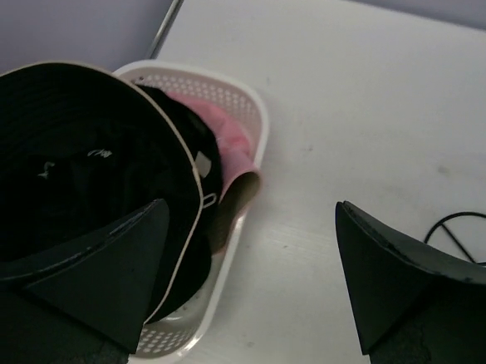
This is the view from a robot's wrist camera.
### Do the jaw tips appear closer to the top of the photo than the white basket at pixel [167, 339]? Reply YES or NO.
YES

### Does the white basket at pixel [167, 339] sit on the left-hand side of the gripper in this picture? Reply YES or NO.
YES

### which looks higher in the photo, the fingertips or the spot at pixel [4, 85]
the spot at pixel [4, 85]

